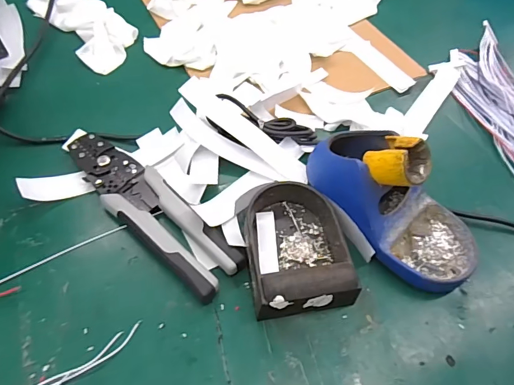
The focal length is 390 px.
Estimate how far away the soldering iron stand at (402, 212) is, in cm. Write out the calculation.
Opposite edges: (337, 133), (469, 278)
True size ≈ 15.9 cm
Size in pixels = √((469 - 337)² + (278 - 133)²) = 196 px
Depth = focal length · true size / size in pixels = 390 · 15.9 / 196 = 31.6 cm
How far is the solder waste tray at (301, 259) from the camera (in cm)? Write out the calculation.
Opposite edges: (286, 181), (308, 311)
True size ≈ 10.5 cm
Size in pixels = √((308 - 286)² + (311 - 181)²) = 132 px
Depth = focal length · true size / size in pixels = 390 · 10.5 / 132 = 31.0 cm
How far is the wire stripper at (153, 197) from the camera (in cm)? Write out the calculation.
Opposite edges: (68, 141), (218, 285)
True size ≈ 17.8 cm
Size in pixels = √((218 - 68)² + (285 - 141)²) = 208 px
Depth = focal length · true size / size in pixels = 390 · 17.8 / 208 = 33.4 cm
